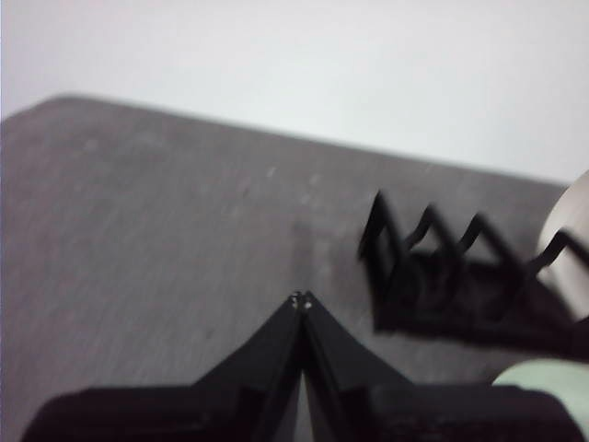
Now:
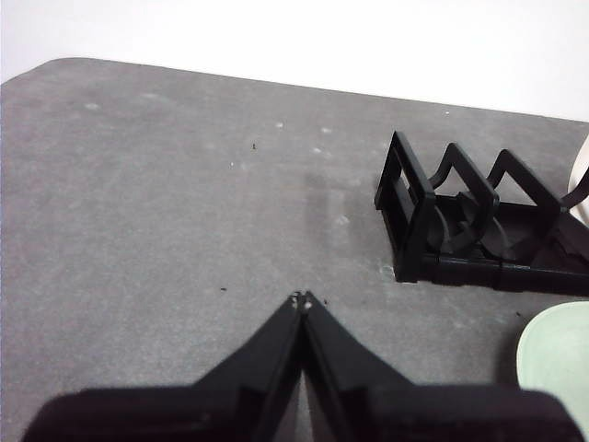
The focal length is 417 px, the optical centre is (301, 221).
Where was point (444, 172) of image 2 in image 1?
[421, 231]
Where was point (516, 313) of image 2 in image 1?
[485, 368]
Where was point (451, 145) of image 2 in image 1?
[429, 205]
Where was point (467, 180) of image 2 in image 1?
[443, 240]
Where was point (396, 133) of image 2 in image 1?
[380, 190]
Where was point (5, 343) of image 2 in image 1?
out of view
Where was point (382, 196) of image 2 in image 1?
[364, 249]
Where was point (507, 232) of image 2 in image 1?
[479, 288]
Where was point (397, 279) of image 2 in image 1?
[375, 330]
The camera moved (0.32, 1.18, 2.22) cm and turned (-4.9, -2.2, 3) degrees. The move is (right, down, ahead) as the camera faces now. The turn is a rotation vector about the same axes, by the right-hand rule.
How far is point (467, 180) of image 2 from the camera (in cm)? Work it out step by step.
Same point in image 1: (443, 240)
Lens distortion: small
With the camera's turn undone = (443, 240) rotated by (4.9, 2.2, -3) degrees = (461, 196)
Shift in y = 196 − 180 = 16 px
Pixels from centre = 196 − 221 = -25 px
Depth = (focal length × move down − pixels from centre × move ahead) / shift = (417 × 1.18 − (-25) × 2.22) / 16 = (492.06 − (-55.5)) / 16 = 547.56 / 16 = 34.2 cm
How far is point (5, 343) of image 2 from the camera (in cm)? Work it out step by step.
Same point in image 1: out of view, so can't triangulate
Depth ≈ 23.1 cm
